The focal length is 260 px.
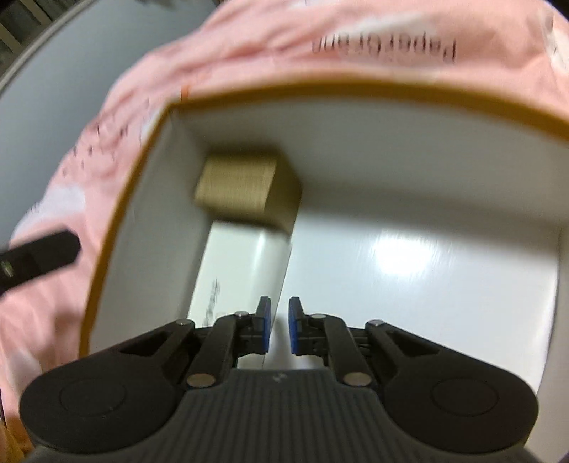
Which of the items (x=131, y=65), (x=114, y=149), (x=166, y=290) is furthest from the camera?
(x=131, y=65)

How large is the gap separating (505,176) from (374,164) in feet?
0.276

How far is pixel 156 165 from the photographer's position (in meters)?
0.147

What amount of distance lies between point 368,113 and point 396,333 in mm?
96

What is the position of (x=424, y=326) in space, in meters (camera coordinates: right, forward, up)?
(0.100, 0.158, -0.059)

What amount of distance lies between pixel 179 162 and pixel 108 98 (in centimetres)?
41.0

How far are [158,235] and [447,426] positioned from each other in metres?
0.171

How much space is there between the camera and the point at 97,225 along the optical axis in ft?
0.766

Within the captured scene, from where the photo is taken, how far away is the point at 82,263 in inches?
7.92

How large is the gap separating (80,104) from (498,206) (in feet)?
4.747

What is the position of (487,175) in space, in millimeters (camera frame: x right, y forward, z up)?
(121, 117, 38)

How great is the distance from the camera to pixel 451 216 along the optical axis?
0.549 feet

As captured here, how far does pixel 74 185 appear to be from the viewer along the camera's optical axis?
1.035 feet

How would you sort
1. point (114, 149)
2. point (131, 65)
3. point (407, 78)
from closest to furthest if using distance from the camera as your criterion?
point (407, 78) → point (114, 149) → point (131, 65)

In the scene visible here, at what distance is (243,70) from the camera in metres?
0.272

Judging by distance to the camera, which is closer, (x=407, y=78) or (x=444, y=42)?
(x=407, y=78)

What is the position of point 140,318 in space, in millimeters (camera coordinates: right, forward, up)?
(-89, 149, -50)

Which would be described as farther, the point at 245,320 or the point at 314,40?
the point at 314,40

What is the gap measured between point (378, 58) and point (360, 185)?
0.188m

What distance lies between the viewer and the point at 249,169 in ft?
0.559

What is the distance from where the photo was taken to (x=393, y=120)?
0.109 m

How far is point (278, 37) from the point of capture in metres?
0.278
